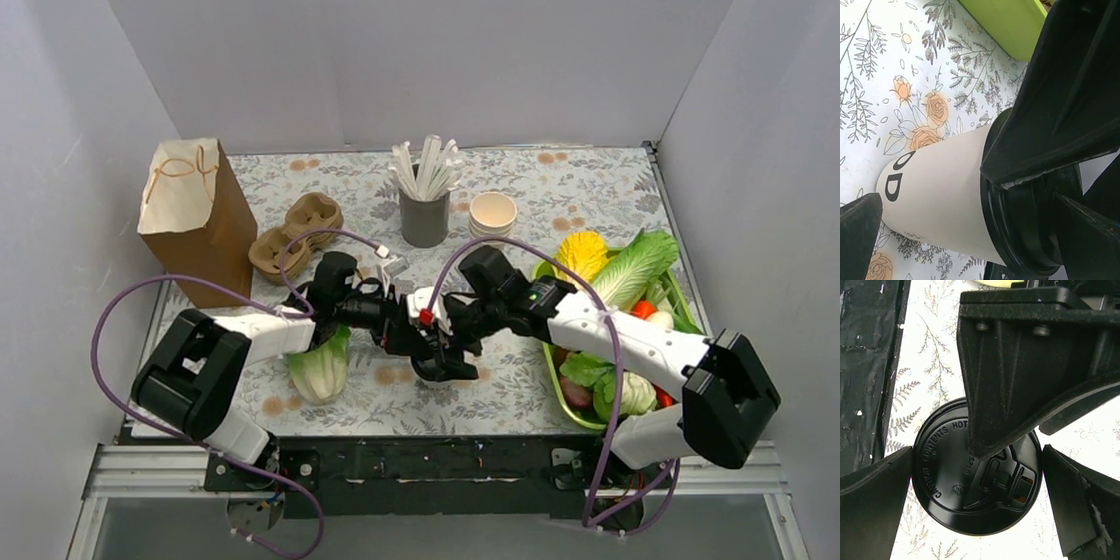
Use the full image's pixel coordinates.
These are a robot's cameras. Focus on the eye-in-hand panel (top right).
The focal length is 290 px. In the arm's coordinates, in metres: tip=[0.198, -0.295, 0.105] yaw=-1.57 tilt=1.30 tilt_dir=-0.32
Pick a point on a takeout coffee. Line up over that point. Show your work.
Takeout coffee: at (938, 200)
Spot straight below the gripper: (966, 200)
Gap right in the image ≈ -0.007 m
Gap up in the image ≈ 0.001 m
Image right, in the arm's axes = (cos(yaw), sin(yaw)) = (cos(-1.57), sin(-1.57)) = (0.001, -1.000)
Image up, in the arm's axes = (-sin(yaw), cos(yaw)) = (1.000, 0.001)
Move = gap right · image right + gap up · image up = -0.007 · (0.001, -1.000) + 0.001 · (1.000, 0.001) = (0.001, 0.007) m
Target = tip + move = (0.198, -0.295) + (0.001, 0.007) = (0.199, -0.288) m
Length of the move = √(0.001² + 0.007²) = 0.007 m
Lined up to begin with (within 0.02 m)? 0.007 < 0.02, so yes
